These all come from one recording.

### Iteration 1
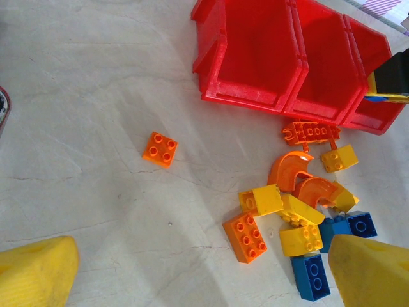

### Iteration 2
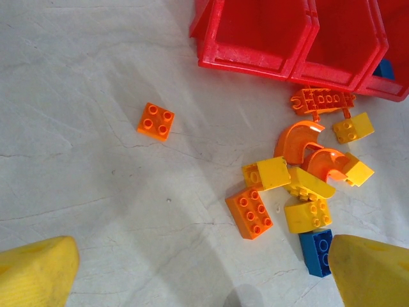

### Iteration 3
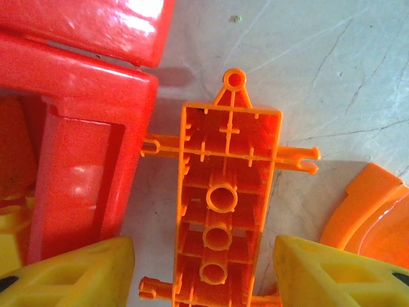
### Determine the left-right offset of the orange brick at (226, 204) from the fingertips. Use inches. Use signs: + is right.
+0.3

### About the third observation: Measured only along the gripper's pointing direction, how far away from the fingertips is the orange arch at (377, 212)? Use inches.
0.4

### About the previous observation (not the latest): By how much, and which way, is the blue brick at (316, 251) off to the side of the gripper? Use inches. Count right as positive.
+5.2

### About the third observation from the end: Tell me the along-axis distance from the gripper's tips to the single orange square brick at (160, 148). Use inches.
7.2

